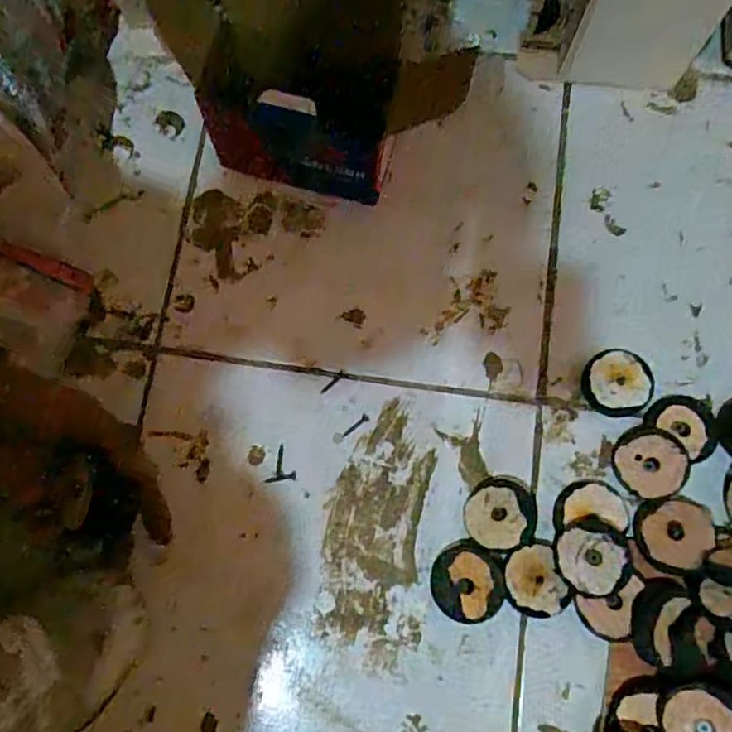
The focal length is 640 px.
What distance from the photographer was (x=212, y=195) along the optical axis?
538 millimetres

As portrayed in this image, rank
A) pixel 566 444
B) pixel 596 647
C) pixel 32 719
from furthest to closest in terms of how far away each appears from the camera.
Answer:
1. pixel 566 444
2. pixel 596 647
3. pixel 32 719

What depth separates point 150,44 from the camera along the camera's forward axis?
1.832ft

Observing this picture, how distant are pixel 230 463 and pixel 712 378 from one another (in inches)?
14.62

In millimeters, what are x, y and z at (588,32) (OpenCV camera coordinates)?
(169, -253, 485)

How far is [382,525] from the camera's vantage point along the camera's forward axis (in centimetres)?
47.4

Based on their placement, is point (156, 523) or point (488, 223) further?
point (488, 223)

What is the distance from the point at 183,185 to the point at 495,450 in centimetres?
34.1

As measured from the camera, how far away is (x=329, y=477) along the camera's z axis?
48.1 cm

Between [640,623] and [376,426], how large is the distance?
22.5 centimetres

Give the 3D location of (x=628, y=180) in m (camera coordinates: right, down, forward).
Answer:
(0.215, -0.152, 0.525)

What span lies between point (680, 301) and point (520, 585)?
0.835 ft

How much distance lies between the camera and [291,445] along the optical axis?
48.6 cm

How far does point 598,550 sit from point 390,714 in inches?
7.17

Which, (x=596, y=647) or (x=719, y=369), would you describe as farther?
(x=719, y=369)

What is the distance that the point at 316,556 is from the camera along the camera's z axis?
468 millimetres

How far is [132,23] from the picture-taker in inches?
21.64

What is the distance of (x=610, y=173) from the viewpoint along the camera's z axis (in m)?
0.525

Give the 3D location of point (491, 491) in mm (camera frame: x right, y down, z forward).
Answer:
(90, 90, 460)

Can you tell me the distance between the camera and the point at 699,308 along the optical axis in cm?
50.1

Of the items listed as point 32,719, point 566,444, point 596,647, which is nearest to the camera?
point 32,719

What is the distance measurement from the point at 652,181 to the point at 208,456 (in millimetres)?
421

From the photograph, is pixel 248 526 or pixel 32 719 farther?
pixel 248 526
